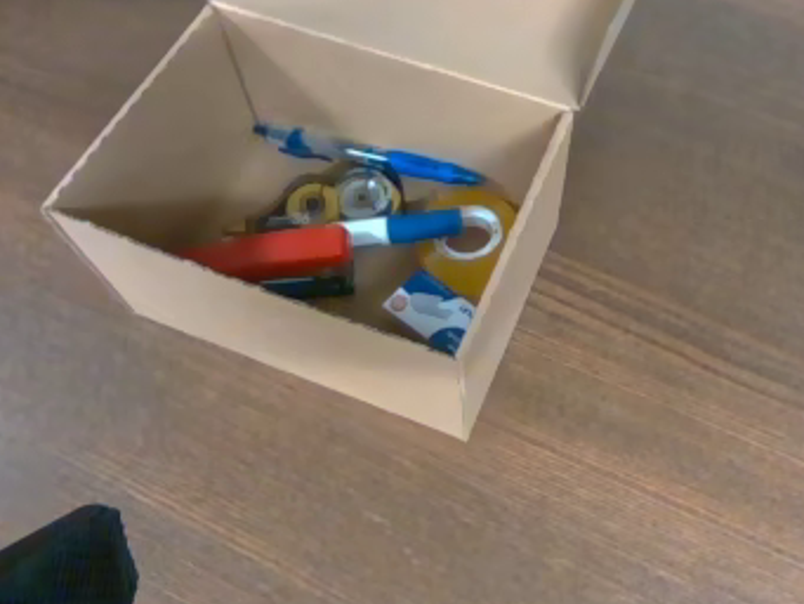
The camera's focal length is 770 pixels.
Query: Swiping on a touchscreen showing this image from the blue-capped marker near (439, 222) straight over to the blue pen near (302, 145), would the swipe go left or right?
Result: Left
Query: To slide the blue pen near (302, 145) horizontally in the image until it touches the blue-capped marker near (439, 222), which way does the blue pen near (302, 145) move, left or right?
Result: Right
